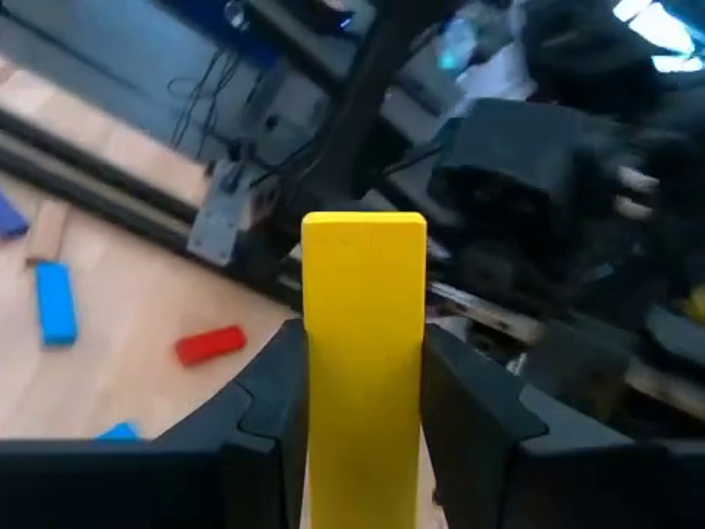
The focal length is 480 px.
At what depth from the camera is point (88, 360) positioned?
38.8 cm

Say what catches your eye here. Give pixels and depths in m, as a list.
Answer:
- yellow bar (362, 346): 0.109 m

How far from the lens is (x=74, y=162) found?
49.8 centimetres

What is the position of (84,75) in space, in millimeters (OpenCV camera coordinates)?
(-1128, -794, 1917)

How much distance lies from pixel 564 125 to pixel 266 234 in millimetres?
390

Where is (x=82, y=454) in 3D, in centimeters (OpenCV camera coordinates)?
(-2.0, 1.4, 3.3)

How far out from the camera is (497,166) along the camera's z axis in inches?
7.04

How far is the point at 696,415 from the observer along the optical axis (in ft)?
0.594

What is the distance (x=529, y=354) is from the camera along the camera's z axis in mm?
184

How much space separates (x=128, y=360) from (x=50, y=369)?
0.063 metres

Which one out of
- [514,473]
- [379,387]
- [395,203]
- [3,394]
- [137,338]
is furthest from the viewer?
[395,203]

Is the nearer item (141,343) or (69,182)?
(141,343)

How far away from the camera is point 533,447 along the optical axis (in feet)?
0.193

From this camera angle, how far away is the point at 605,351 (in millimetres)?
172

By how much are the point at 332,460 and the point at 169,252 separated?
459mm

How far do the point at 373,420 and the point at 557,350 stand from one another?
9.8cm

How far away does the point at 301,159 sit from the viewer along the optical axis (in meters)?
0.491

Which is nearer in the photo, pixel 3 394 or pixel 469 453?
pixel 469 453
